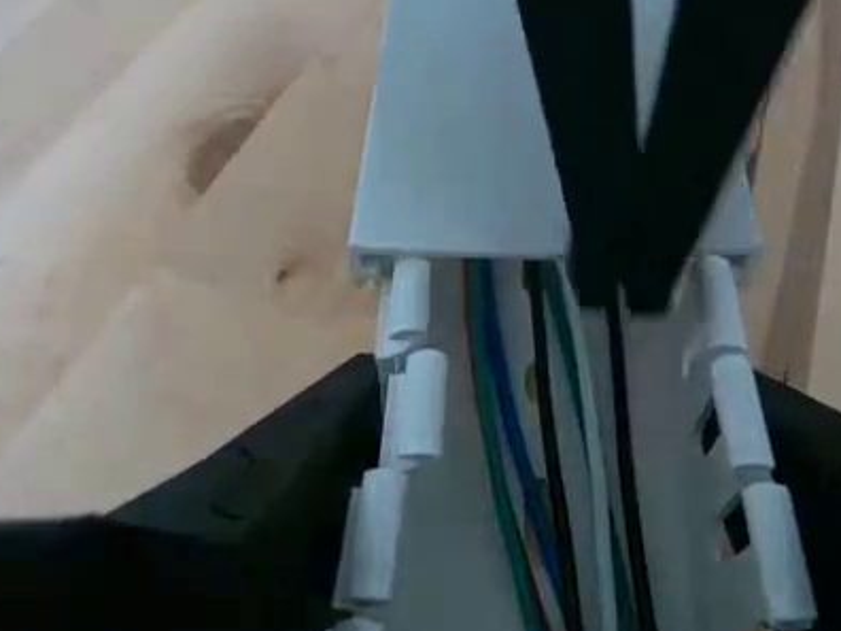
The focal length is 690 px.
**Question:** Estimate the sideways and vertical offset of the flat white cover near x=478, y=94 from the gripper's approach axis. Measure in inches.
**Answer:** 0.4 in to the left, 1.8 in up

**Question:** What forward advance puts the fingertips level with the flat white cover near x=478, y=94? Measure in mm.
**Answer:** 10 mm

